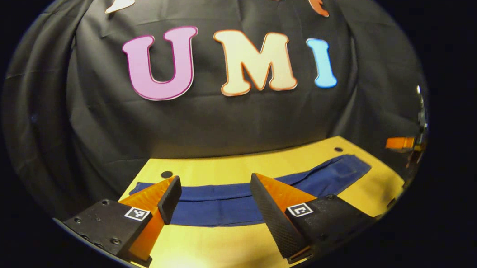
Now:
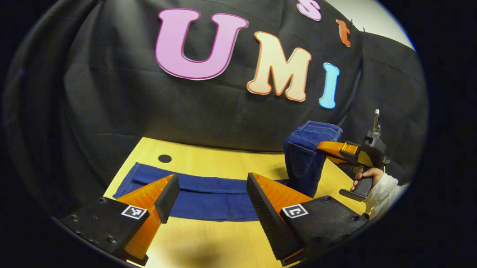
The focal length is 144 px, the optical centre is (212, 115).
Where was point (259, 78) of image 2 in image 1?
[233, 78]
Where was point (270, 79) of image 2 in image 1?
[246, 75]
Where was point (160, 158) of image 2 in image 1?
[162, 174]
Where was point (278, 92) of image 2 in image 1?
[260, 86]
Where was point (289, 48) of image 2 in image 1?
[257, 37]
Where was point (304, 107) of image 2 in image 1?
[300, 93]
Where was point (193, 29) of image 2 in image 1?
[153, 53]
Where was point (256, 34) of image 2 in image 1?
[215, 35]
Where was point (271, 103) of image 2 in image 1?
[258, 99]
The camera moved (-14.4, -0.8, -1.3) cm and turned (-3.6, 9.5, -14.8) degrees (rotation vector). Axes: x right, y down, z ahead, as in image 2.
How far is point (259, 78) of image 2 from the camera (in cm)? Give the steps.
Match in image 1: (233, 78)
Lens distortion: too large to triangulate
Depth ≈ 52.0 cm
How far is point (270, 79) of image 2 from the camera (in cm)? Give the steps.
Match in image 1: (246, 75)
Lens distortion: too large to triangulate
Depth ≈ 53.4 cm
